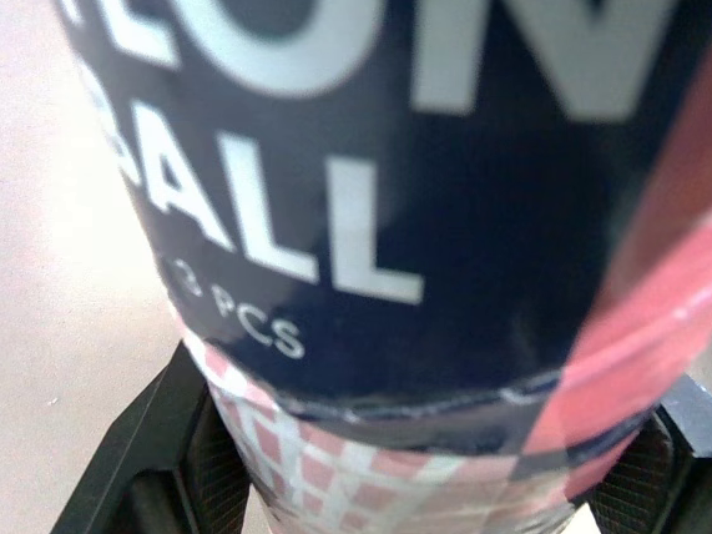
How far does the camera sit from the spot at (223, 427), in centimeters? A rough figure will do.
7 cm
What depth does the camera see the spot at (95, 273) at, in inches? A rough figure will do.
5 in
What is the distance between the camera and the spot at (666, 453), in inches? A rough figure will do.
2 in
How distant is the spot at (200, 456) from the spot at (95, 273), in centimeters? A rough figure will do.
8 cm
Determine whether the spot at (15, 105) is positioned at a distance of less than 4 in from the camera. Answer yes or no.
no
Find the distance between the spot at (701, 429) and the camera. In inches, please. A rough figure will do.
2 in
